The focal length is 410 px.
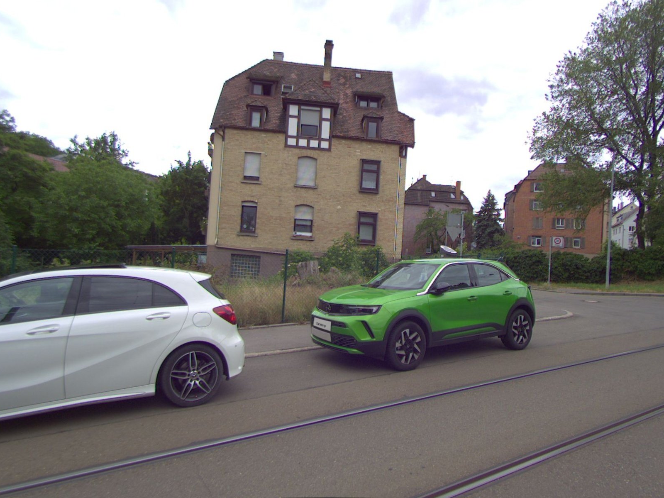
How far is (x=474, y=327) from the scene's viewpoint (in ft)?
21.0

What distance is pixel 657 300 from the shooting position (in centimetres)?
1547

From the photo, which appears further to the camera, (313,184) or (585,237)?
(585,237)

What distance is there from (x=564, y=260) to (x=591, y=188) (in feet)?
16.5

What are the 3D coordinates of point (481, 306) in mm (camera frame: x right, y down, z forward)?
(2370, 873, 6498)

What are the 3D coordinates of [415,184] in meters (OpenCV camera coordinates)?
(15.36, -11.53, 75.72)

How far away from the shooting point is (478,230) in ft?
210

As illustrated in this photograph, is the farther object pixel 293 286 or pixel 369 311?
pixel 293 286

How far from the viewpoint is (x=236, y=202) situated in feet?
82.8

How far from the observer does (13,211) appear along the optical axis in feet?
132

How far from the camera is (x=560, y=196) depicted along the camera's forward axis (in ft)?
103

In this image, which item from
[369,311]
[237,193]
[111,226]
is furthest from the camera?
[111,226]

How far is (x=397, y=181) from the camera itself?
85.6 feet

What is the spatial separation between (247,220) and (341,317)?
25.8 metres

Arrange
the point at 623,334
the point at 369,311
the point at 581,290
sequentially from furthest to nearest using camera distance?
the point at 581,290, the point at 623,334, the point at 369,311

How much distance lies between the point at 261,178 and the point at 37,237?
37.0m

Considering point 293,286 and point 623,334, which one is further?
point 293,286

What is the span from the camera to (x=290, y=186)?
25.5 m

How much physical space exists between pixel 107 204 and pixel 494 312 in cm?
4242

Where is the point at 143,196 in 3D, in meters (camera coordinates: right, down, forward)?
(-20.56, -5.47, 44.47)

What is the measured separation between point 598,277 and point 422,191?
4769cm

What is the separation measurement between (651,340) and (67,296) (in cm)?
929

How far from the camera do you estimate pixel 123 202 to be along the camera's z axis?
42135 mm
